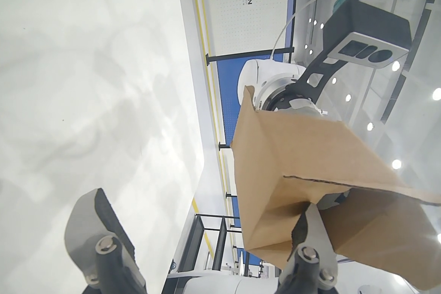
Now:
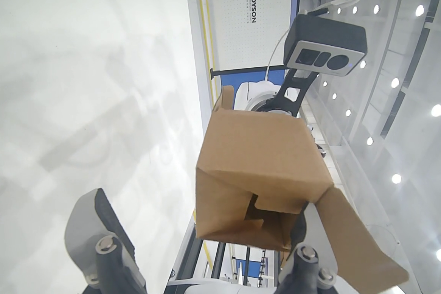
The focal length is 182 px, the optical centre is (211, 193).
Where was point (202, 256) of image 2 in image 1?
[204, 246]
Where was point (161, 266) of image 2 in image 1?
[160, 260]
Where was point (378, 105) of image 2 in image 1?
[378, 90]
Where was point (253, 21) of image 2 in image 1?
[249, 2]
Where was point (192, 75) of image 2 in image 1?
[185, 59]
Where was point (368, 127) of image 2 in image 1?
[368, 112]
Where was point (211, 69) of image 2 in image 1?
[207, 55]
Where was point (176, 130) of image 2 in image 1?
[169, 119]
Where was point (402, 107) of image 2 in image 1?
[404, 91]
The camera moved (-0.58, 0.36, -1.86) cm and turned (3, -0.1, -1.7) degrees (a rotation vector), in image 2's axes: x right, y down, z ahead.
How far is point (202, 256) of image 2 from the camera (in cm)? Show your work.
Same point in image 1: (204, 246)
Lens distortion: small
Without the rotation = (204, 246) rotated by (-3, 0.1, 1.7) degrees = (202, 256)
Parallax in x = 202 - 202 = 0 px, too small to triangulate
Estimated depth: about 277.0 cm
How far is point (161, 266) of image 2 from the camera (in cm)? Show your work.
Same point in image 1: (160, 260)
Lens distortion: small
Without the rotation = (160, 260) rotated by (-3, 0.1, 1.7) degrees = (157, 269)
Parallax in x = 157 - 161 = -4 px, too small to triangulate
Estimated depth: about 41.9 cm
